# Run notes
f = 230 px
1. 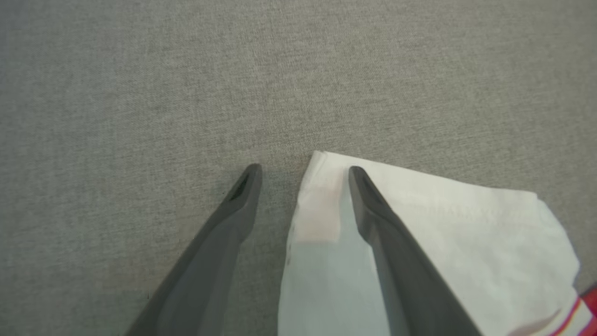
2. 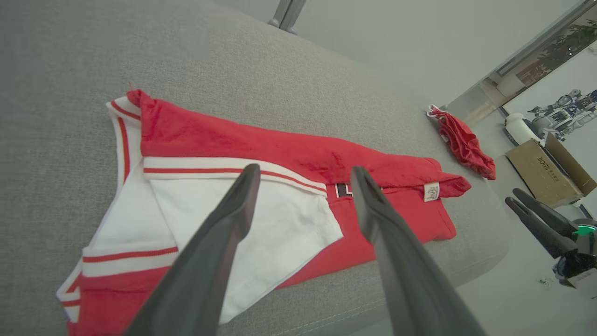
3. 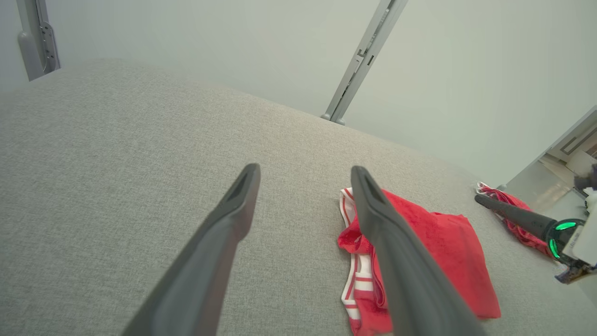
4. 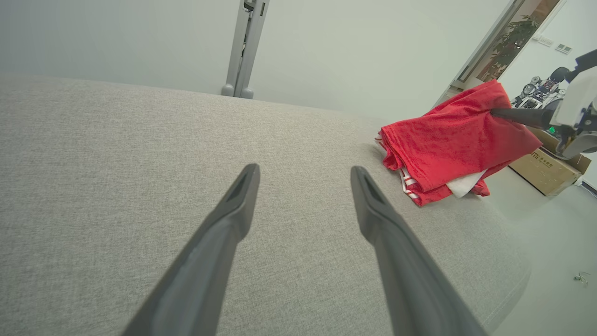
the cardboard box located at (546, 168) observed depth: 1601 mm
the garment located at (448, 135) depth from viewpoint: 373 mm
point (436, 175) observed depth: 371 mm
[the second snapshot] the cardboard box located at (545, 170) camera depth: 1679 mm
